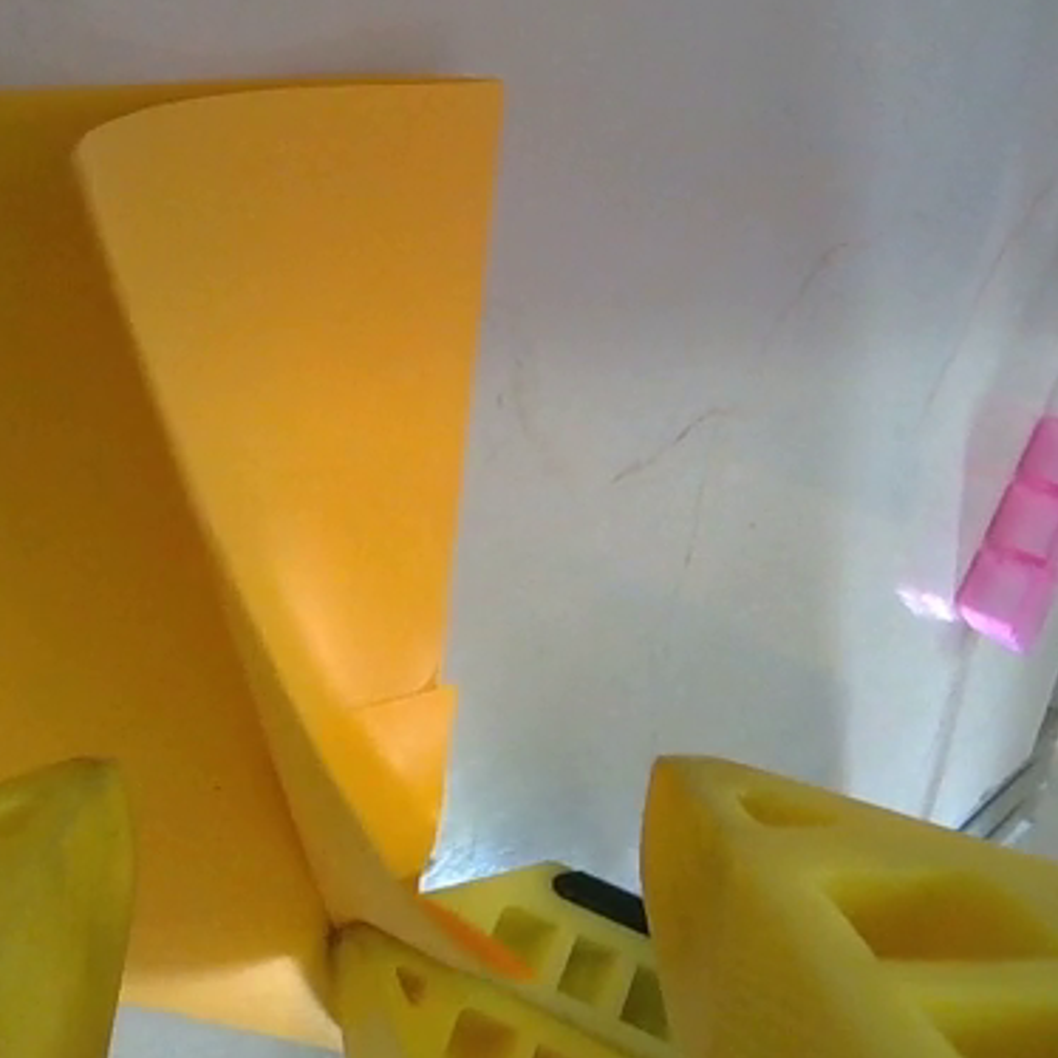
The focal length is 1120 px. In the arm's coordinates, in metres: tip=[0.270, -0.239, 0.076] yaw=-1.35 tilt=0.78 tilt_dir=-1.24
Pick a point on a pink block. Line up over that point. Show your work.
Pink block: at (1033, 530)
Going straight down, the gripper lands at: (37, 567)
Gap right in the picture ≈ 0.371 m
Gap up in the picture ≈ -0.131 m (measured in the arm's xy plane; from this camera angle, the point appears above the landing spot)
Picture right, in the arm's axes = (cos(yaw), sin(yaw)) = (cos(-1.35), sin(-1.35)) = (0.219, -0.976)
Picture up, in the arm's axes = (-sin(yaw), cos(yaw)) = (0.976, 0.219)
Move = gap right × picture right + gap up × picture up = 0.371 × (0.219, -0.976) + (-0.131) × (0.976, 0.219) = (-0.047, -0.391) m
Target = tip + move = (0.270, -0.239) + (-0.047, -0.391) = (0.223, -0.630) m
Distance to move = √((-0.047)² + (-0.391)²) = 0.394 m
Lined up before moving (within 0.02 m)? 0.394 ≥ 0.02, so no
